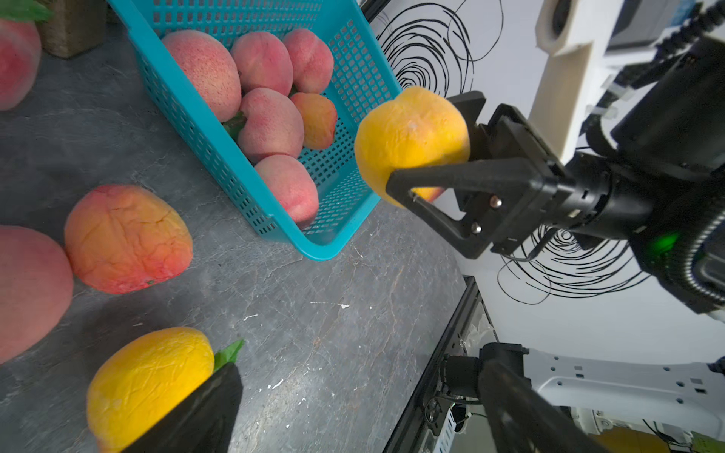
planar TCP move to the creased orange-red peach located at (127, 233): Left 0.153 m, up 0.011 m.
the creased orange-red peach located at (127, 233) approach depth from fingertips: 0.085 m.
